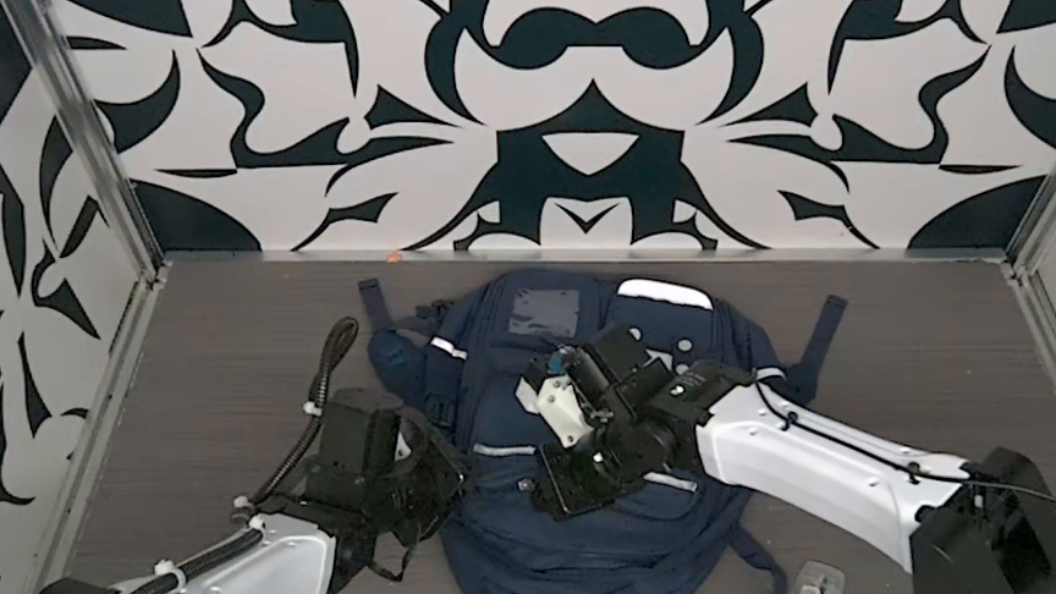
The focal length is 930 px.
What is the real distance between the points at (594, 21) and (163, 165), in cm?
57.2
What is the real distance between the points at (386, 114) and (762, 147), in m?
0.47
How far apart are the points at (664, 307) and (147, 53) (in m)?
0.66
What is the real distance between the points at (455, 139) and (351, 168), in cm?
13.8
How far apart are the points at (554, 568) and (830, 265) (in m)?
0.62
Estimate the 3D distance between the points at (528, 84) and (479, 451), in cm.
44.5
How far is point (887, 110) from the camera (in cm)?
112.9
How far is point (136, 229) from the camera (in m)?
1.21
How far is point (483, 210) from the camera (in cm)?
123.6
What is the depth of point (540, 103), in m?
1.11
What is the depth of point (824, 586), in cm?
93.8
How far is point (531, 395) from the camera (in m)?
0.86
